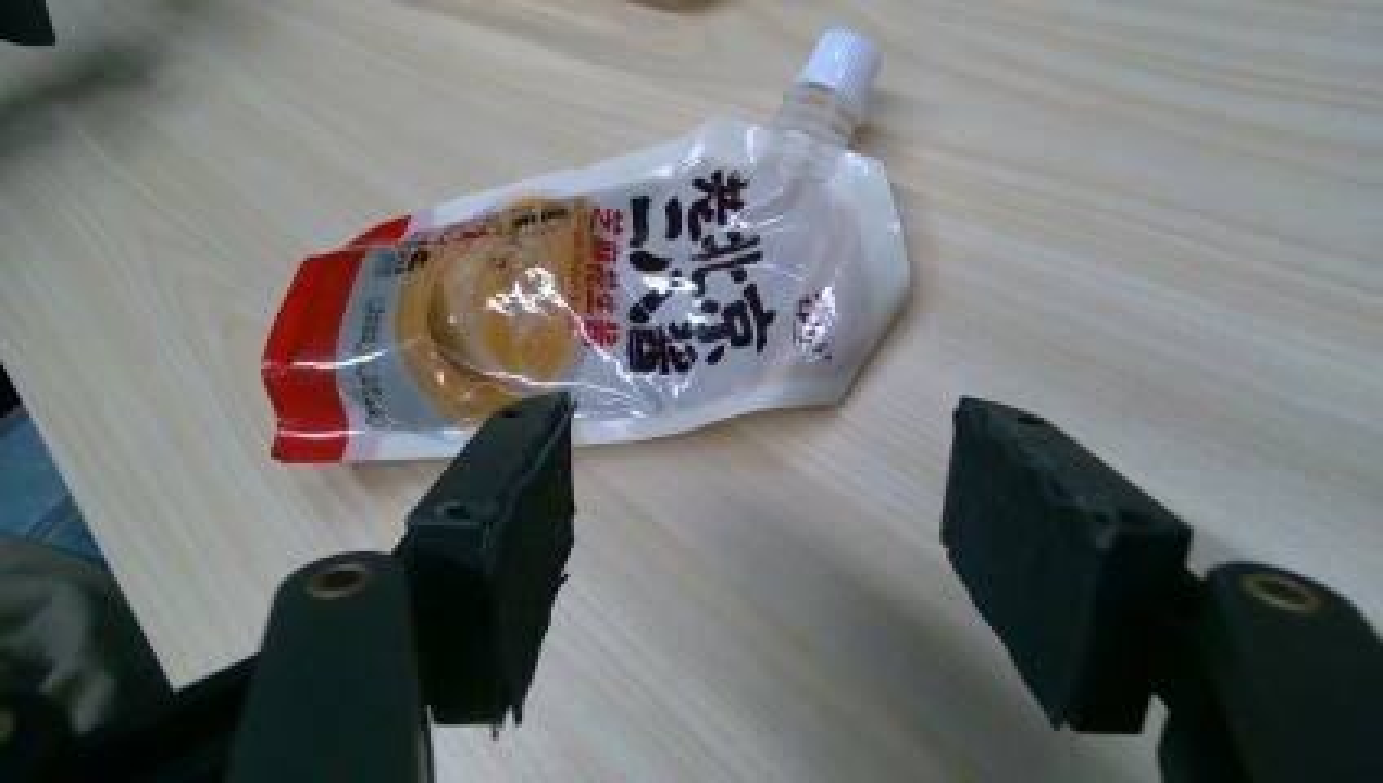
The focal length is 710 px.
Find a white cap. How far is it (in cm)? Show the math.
Location: (843, 66)
Edge pixels: (818, 50), (871, 81)
Span in pixels = sqrt((871 - 818)**2 + (81 - 50)**2) = 61 px
Actual span ~ 1.5 cm
Distance from the camera = focal length * actual span / span in pixels = 710 * 1.5 / 61 = 17.5 cm
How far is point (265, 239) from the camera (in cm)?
25.8
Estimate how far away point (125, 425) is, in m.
0.23
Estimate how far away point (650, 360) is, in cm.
16.4
